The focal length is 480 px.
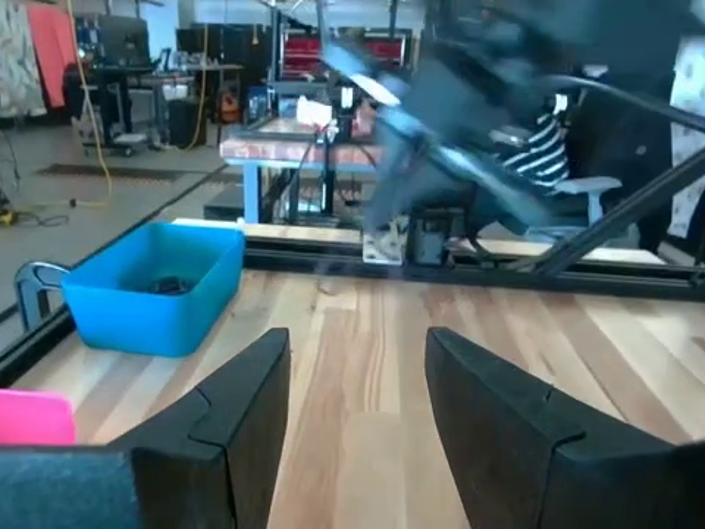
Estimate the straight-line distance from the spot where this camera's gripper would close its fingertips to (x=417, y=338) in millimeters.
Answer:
384

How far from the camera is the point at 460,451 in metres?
0.088

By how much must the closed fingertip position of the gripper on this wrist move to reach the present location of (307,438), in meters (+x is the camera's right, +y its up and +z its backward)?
(-0.036, -0.108, -0.236)

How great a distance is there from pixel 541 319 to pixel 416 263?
16.3 cm

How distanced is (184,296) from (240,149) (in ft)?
4.343

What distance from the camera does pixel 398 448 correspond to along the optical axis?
34.4 centimetres

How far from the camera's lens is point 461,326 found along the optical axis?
513mm

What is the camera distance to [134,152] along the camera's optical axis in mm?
5318

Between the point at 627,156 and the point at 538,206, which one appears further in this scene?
the point at 627,156

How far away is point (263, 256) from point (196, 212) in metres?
3.150

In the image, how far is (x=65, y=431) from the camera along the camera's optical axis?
0.850 ft

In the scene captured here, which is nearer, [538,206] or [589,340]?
[538,206]

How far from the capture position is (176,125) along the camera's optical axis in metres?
5.445

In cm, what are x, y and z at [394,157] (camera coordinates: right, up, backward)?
(2.7, 7.1, -31.9)

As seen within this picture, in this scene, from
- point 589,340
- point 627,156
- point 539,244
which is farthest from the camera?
point 627,156

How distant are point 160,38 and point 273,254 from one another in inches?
213.99

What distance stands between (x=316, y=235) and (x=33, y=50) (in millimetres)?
5631

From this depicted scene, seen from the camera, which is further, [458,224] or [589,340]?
[458,224]

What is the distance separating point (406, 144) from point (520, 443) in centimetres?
26.3

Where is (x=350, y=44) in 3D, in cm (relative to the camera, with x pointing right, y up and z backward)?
(-0.2, 14.3, -31.1)

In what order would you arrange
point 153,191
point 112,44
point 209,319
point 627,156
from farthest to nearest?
point 112,44
point 153,191
point 627,156
point 209,319

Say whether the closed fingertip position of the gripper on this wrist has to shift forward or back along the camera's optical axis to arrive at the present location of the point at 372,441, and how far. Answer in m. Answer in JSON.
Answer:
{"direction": "forward", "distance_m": 0.238}

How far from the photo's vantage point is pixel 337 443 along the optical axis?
0.343 metres

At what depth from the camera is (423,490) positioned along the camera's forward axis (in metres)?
0.311

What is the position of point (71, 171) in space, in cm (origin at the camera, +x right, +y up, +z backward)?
(-279.3, 92.7, -452.2)

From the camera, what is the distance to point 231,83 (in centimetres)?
545.0

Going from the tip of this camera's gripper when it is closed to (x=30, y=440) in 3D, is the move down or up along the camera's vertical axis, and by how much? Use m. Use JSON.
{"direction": "down", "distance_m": 0.086}
